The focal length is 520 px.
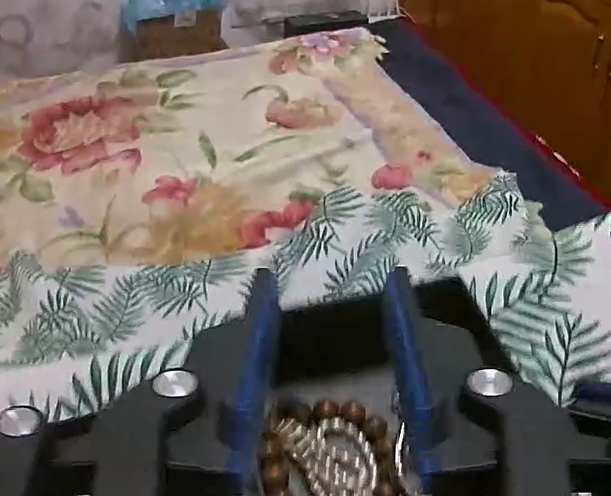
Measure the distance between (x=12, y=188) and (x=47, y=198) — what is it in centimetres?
9.0

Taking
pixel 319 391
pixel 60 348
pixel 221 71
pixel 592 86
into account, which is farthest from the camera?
pixel 592 86

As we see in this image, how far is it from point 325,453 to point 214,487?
0.188m

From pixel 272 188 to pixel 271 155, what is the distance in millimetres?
110

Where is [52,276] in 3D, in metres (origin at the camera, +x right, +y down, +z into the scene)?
(-0.352, 0.052, 0.672)

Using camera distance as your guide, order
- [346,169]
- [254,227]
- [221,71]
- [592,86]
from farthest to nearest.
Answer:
[592,86]
[221,71]
[346,169]
[254,227]

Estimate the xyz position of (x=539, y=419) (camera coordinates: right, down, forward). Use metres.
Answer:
(0.035, 0.028, 0.073)

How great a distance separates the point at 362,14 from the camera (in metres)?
1.959

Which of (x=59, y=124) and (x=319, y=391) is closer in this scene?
(x=319, y=391)

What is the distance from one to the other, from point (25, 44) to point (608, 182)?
6.731 feet

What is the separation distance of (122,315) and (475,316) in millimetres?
496

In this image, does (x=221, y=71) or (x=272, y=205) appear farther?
(x=221, y=71)

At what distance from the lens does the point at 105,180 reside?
880 mm

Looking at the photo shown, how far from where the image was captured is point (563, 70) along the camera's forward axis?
4.535ft

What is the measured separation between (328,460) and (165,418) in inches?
7.39

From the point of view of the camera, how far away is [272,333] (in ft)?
0.352

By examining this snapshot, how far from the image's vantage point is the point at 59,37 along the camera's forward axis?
1.687 m

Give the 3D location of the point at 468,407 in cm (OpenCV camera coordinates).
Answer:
(2.5, 2.6, 7.9)

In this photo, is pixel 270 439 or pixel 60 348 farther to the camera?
pixel 60 348

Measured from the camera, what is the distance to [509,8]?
1.501 metres

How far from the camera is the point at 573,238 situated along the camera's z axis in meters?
0.370

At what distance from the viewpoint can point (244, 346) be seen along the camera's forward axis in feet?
0.321

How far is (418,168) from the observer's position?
91.8 cm
